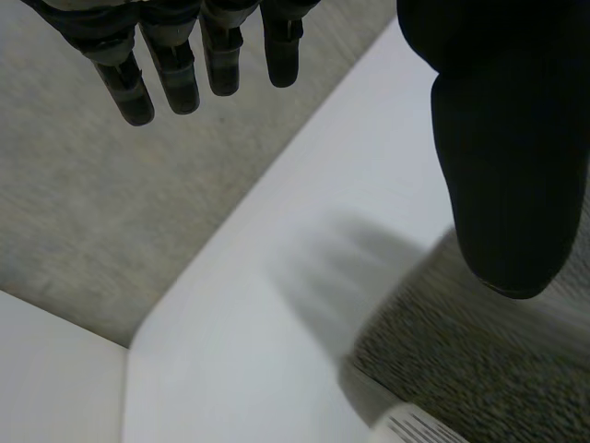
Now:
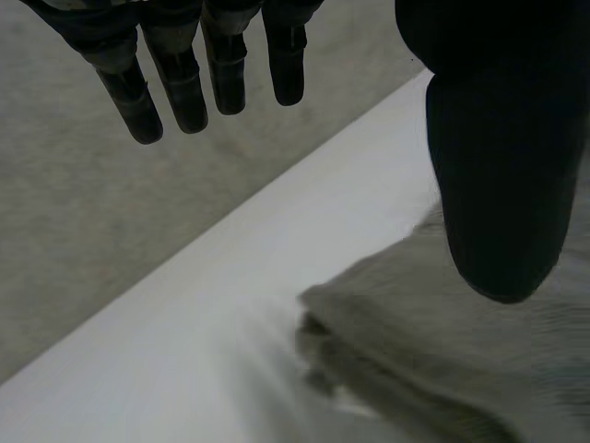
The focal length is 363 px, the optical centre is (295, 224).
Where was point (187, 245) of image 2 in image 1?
[303, 127]
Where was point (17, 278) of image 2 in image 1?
[139, 195]
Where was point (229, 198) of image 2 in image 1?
[339, 60]
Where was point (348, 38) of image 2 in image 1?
out of view
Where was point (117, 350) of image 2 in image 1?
[274, 247]
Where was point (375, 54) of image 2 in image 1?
out of view
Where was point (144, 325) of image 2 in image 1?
[295, 215]
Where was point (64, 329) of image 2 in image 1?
[198, 244]
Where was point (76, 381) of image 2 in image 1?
[240, 286]
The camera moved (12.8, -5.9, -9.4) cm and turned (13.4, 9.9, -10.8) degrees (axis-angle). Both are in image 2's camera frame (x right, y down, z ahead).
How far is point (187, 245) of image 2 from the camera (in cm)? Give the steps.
In image 1: (303, 127)
Lens distortion: small
Corrected for the turn = (303, 127) rotated by (-13.4, -9.9, 10.8) degrees = (251, 211)
Shift in x = 251 - 187 = 64 px
Pixels from centre = 251 - 295 = -44 px
Depth = (focal length · move right - pixels from centre · move ahead) / shift = (363 · 12.8 - (-44) · (-9.4)) / 64 = (4646.4 - 413.6) / 64 = 4232.8 / 64 = 66.1 cm
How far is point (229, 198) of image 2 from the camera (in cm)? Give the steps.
In image 1: (339, 60)
Lens distortion: small
Corrected for the turn = (339, 60) rotated by (-13.4, -9.9, 10.8) degrees = (295, 159)
Shift in x = 295 - 229 = 66 px
Pixels from centre = 295 - 295 = 0 px
Depth = (focal length · move right - pixels from centre · move ahead) / shift = (363 · 12.8 - 0 · (-9.4)) / 66 = (4646.4 - 0) / 66 = 4646.4 / 66 = 70.4 cm
